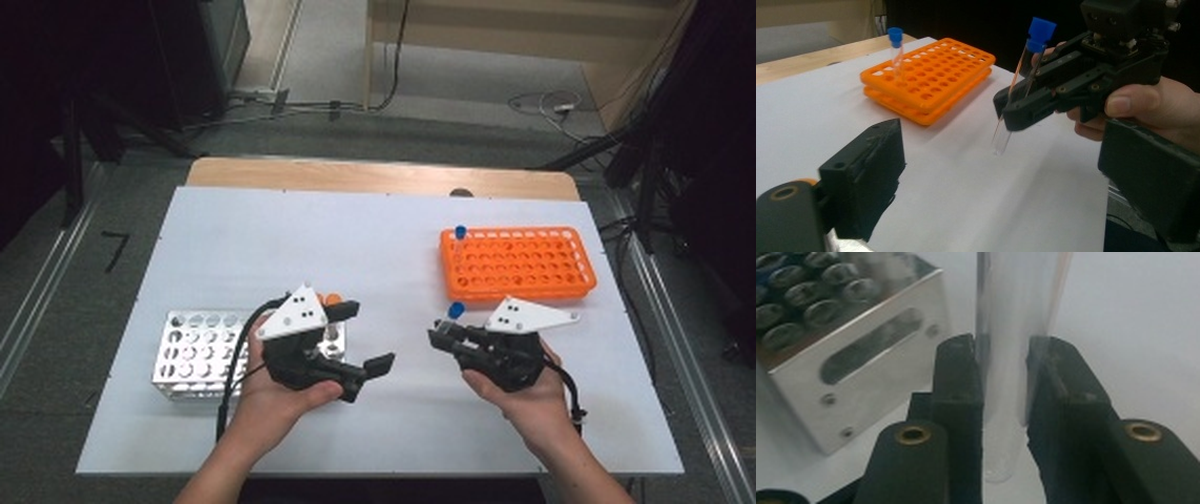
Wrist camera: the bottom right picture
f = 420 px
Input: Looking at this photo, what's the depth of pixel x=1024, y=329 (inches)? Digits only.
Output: 2.8
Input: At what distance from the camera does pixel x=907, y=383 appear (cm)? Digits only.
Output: 25.3
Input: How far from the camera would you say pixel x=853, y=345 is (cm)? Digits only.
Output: 22.5
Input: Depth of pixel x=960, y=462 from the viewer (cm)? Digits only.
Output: 8.1
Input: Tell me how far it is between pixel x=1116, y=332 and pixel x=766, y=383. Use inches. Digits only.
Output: 9.5
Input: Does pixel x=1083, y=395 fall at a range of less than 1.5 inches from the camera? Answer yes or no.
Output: No.
